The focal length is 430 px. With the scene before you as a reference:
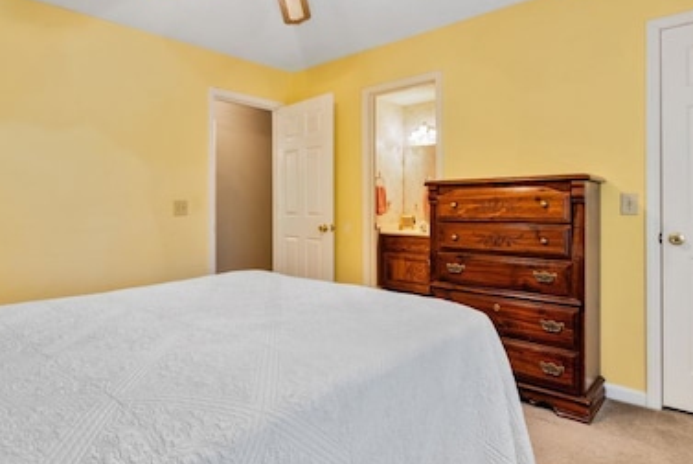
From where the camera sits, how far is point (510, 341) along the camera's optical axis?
2.73 m

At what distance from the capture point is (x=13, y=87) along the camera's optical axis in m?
2.51

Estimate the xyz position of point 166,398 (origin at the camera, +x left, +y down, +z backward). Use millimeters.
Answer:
(394, 354, -930)

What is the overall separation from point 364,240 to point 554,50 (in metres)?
1.99

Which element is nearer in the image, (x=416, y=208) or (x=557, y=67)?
(x=557, y=67)

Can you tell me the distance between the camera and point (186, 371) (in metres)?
1.08

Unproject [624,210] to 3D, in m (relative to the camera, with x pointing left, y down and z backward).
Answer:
(-1.62, -0.14, -2.74)

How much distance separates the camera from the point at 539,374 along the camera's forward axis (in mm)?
2638

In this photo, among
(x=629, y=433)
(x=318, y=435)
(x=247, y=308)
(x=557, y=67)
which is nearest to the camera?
(x=318, y=435)

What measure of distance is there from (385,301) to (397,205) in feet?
10.9

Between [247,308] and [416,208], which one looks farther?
[416,208]

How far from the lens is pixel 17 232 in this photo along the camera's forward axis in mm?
2593

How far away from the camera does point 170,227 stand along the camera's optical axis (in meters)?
3.36

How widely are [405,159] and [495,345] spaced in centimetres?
370

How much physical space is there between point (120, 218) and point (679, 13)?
3.74 m

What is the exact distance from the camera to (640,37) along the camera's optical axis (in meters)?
2.62

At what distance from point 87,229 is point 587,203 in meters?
3.17

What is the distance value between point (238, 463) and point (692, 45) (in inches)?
120

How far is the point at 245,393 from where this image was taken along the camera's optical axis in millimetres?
973

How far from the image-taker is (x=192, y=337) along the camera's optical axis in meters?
1.35

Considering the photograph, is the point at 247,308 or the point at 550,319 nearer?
the point at 247,308

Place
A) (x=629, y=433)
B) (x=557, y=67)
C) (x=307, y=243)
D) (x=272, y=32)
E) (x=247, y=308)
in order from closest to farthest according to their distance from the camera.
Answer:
(x=247, y=308)
(x=629, y=433)
(x=557, y=67)
(x=272, y=32)
(x=307, y=243)

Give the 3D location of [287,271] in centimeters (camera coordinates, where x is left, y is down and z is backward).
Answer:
(62, 38, -433)
